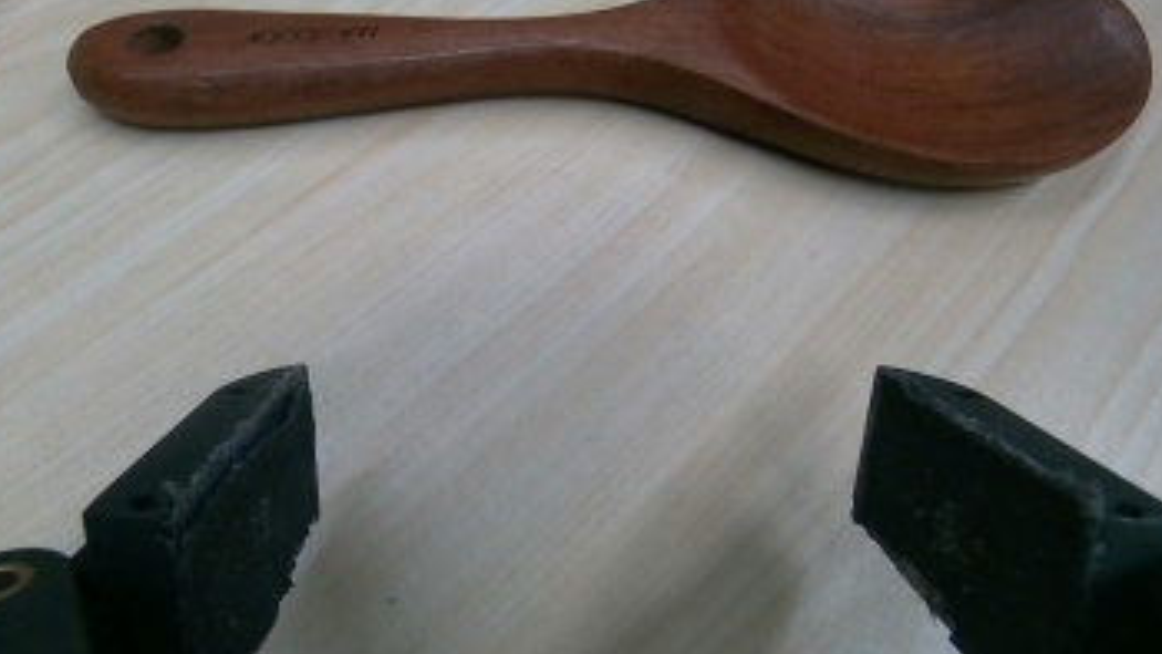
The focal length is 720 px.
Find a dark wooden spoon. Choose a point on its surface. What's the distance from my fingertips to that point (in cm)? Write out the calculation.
Where the fingertips would meet: at (586, 410), depth ≈ 11.4 cm
Dark wooden spoon: at (619, 54), depth ≈ 14.0 cm
Forward = object depth − fingertip depth = 14.0 − 11.4 = 2.6 cm
Right of the fingertips ≈ 0.9 cm
Down from the fingertips ≈ -6.7 cm
Straight-line distance = √(forward² + right² + down²) = √(2.6² + 0.9² + (-6.7)²) = 7.2 cm
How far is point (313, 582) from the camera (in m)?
0.11
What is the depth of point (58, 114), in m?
0.14
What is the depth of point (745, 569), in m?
0.11
